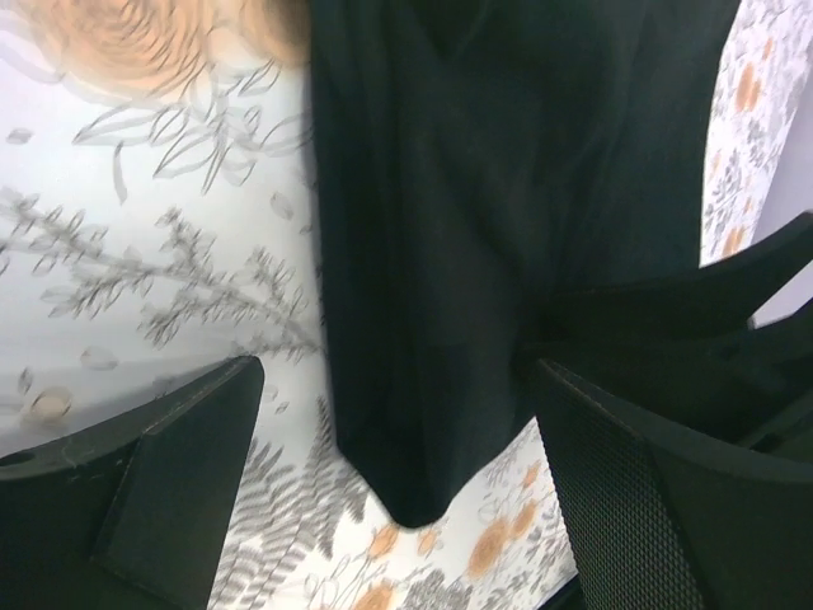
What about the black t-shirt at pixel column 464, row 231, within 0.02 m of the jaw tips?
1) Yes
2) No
2)

